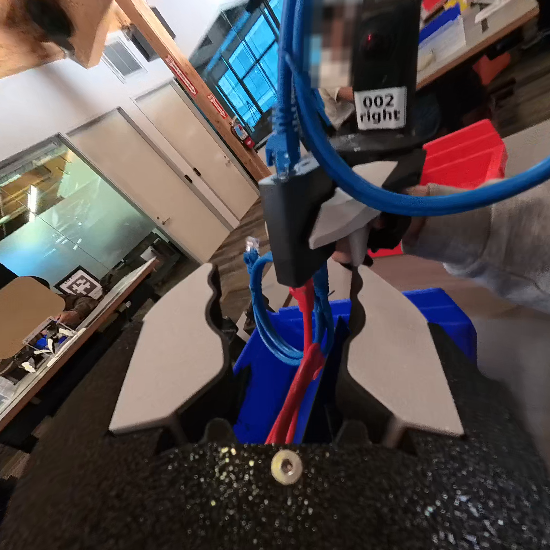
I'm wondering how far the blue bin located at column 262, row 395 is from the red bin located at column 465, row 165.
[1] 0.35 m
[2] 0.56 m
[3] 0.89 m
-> 2
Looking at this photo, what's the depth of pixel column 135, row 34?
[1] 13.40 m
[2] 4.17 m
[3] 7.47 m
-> 2
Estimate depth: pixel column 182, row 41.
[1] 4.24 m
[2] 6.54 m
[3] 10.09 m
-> 1
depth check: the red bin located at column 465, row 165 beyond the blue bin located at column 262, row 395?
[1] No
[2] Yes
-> 2
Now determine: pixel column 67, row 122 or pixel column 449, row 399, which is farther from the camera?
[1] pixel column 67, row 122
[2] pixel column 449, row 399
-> 1
